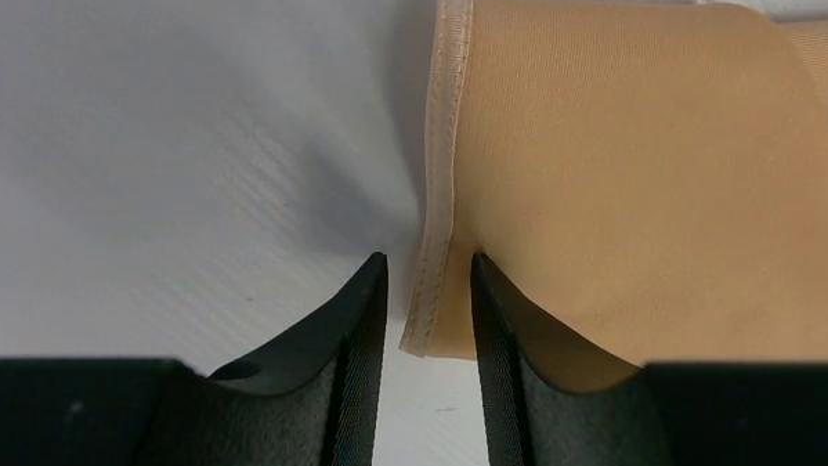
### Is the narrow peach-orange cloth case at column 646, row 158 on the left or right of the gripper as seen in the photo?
right

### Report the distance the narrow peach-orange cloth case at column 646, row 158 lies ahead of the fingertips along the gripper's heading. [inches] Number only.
0.6

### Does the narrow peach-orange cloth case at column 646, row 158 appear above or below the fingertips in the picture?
above

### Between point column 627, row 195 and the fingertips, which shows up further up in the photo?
point column 627, row 195

